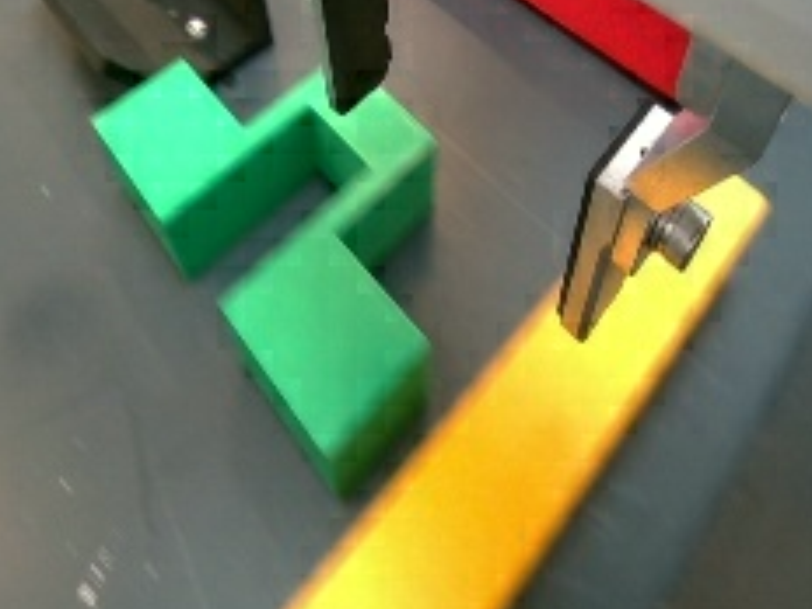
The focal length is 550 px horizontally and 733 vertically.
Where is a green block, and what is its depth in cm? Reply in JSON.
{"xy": [337, 358], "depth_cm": 18.3}
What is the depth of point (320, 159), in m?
0.254
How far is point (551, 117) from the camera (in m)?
0.279
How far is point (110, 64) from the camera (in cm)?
24.3
